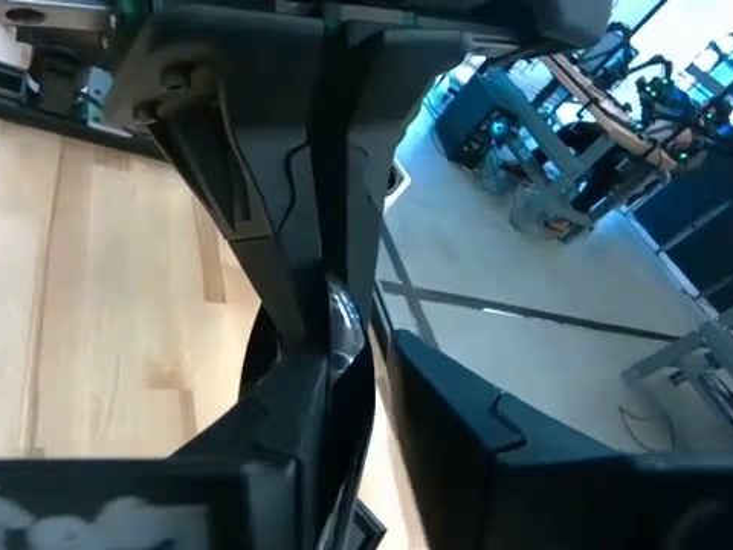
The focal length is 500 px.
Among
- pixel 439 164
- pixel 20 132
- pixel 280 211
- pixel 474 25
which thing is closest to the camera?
pixel 280 211

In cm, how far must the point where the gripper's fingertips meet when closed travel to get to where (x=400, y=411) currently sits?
1.6

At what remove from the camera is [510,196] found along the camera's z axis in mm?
3835

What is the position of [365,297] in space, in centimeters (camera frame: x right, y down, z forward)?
(0.0, 0.5, 11.8)

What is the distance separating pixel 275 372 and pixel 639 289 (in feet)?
14.714

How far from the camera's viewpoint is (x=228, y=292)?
19.94 inches

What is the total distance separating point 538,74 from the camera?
3.855 m

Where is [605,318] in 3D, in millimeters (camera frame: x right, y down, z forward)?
(1517, 278, 3305)

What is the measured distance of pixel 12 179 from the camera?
17.33 inches

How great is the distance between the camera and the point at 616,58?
12.035 ft

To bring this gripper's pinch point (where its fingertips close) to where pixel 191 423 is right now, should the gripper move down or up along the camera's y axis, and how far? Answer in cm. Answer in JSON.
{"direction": "down", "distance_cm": 10.4}

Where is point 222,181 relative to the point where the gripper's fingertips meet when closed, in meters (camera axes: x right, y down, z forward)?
(-0.036, -0.040, 0.007)

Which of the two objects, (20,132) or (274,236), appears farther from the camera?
(20,132)

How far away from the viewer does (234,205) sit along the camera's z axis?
0.378ft

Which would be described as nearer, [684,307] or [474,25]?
[474,25]

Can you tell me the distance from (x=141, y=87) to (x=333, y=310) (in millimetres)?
60

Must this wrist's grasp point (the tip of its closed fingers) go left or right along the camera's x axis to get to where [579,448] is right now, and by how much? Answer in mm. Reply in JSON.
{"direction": "right", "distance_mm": 24}

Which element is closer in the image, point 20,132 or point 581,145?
point 20,132

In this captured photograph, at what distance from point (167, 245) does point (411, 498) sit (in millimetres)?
347

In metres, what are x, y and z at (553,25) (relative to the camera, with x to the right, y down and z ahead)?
(0.047, -0.063, 0.127)

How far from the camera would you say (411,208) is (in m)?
2.858

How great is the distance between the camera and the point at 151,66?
0.084 meters

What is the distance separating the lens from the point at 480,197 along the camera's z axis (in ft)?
11.612

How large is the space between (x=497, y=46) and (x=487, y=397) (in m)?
0.111

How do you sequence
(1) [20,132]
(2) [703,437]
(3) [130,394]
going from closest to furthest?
(3) [130,394] → (1) [20,132] → (2) [703,437]

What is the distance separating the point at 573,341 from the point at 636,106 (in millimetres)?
1665
